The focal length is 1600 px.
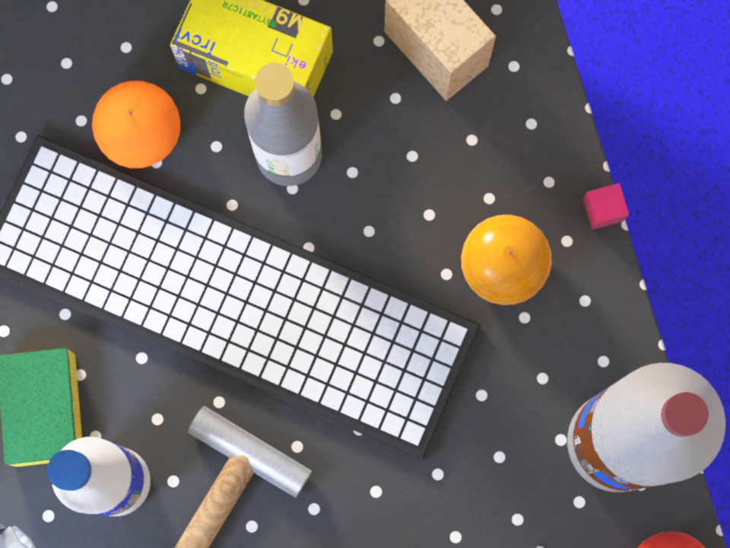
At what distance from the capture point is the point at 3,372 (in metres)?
1.378

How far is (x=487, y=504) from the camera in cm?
139.7

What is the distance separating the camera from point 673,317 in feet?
6.842

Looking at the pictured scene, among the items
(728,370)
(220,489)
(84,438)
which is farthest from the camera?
(728,370)

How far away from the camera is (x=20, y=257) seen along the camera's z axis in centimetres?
141.7

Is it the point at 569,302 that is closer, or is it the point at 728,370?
the point at 569,302

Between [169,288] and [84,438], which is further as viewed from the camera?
[169,288]

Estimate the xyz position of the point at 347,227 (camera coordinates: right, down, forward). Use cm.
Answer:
(-1.6, -4.2, 143.9)

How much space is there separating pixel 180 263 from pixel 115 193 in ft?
0.284

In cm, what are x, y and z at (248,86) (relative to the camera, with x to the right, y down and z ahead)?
(-10.4, -16.7, 142.3)

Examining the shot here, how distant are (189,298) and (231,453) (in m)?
0.142

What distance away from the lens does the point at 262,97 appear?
1221mm

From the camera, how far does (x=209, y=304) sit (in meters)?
1.410

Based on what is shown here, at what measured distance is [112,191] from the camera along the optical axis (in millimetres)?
1430

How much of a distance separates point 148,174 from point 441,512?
0.401 m

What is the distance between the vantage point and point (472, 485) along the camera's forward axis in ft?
4.594

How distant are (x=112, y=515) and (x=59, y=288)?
205 mm
